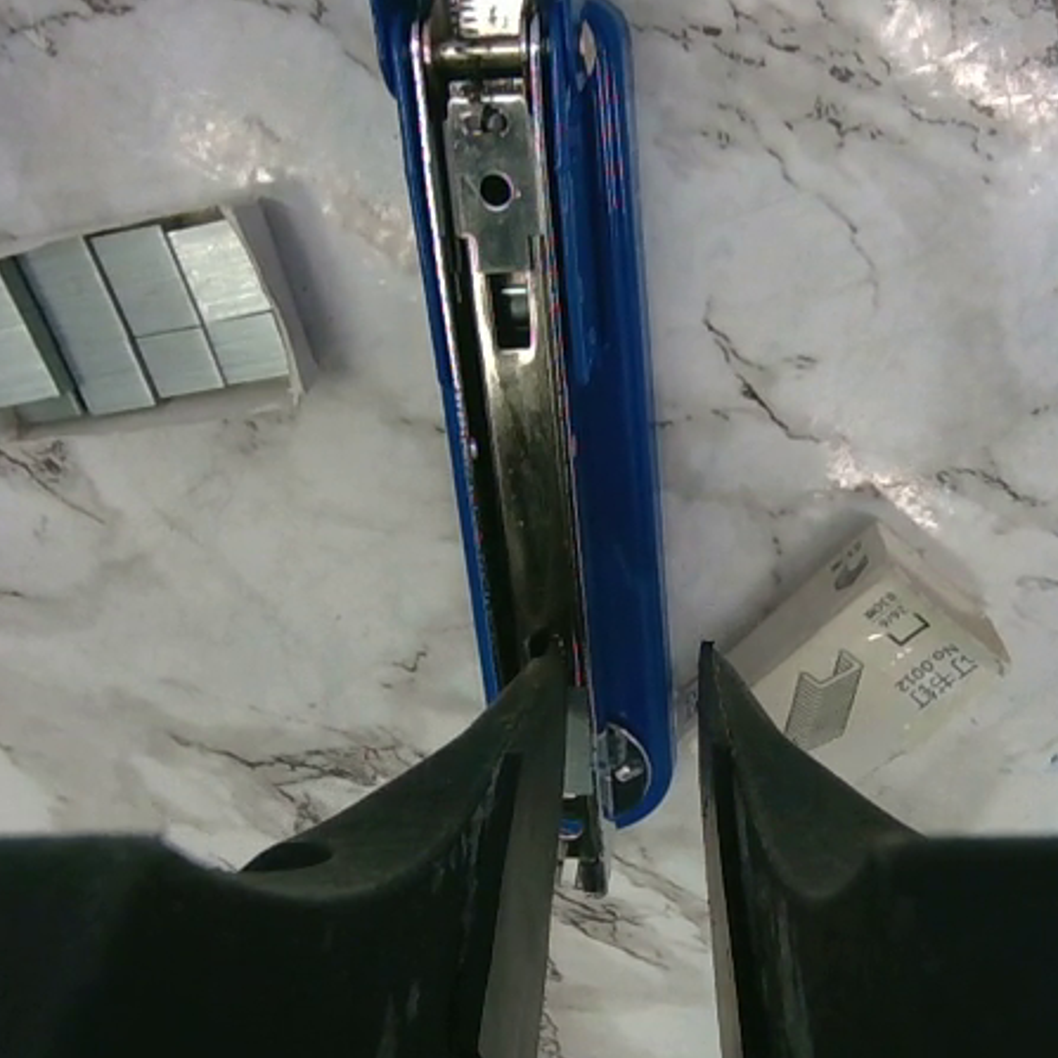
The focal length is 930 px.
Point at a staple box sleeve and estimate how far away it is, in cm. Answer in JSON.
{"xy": [867, 659], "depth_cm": 16.2}
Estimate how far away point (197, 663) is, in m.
0.19
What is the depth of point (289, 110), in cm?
13.8
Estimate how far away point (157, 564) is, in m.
0.18
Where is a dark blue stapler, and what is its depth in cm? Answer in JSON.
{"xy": [590, 334], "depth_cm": 13.8}
